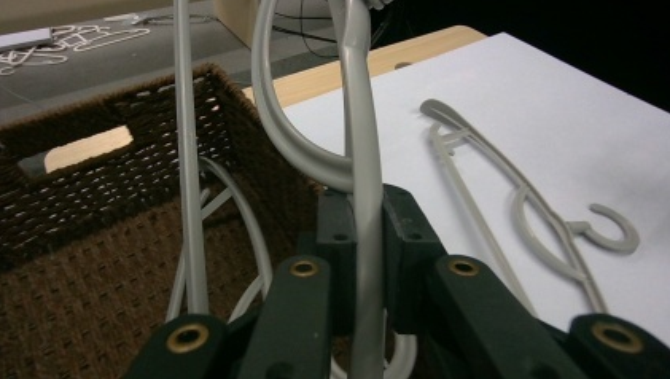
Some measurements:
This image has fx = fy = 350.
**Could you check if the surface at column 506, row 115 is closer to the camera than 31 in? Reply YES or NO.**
YES

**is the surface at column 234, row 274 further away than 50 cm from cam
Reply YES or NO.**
NO

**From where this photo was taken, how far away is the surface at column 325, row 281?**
The z-distance from the camera to the surface at column 325, row 281 is 6.8 cm.

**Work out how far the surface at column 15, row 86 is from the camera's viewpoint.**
Along the camera's viewing axis, the surface at column 15, row 86 is 150.2 cm out.

